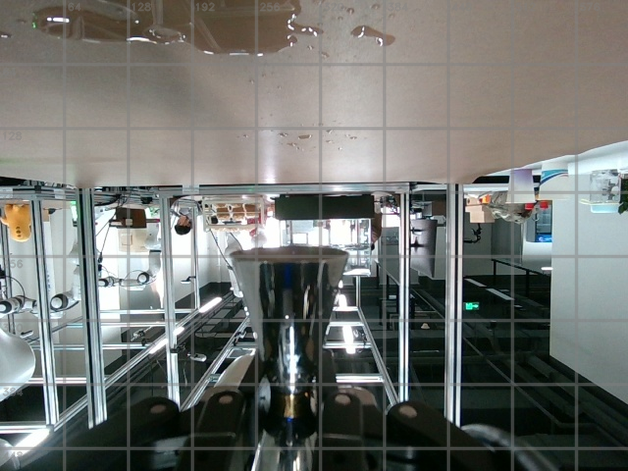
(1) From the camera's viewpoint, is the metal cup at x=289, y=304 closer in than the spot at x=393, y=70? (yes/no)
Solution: Yes.
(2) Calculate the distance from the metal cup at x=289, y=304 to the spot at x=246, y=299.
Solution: Approximately 1.6 centimetres.
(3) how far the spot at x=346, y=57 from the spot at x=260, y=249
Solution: Approximately 15.7 centimetres.
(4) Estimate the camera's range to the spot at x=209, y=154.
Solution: Approximately 61.0 centimetres.
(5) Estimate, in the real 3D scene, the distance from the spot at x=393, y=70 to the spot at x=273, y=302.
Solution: Approximately 20.6 centimetres.
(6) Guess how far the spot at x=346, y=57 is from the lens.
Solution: Approximately 23.8 centimetres.
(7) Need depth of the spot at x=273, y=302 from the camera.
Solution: Approximately 12.2 centimetres.
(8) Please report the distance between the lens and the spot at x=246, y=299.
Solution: Approximately 12.8 centimetres.
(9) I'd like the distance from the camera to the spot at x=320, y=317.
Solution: Approximately 12.6 centimetres.
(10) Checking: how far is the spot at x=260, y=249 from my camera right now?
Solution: Approximately 14.4 centimetres.
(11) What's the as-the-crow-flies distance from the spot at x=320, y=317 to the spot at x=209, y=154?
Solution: Approximately 53.9 centimetres.
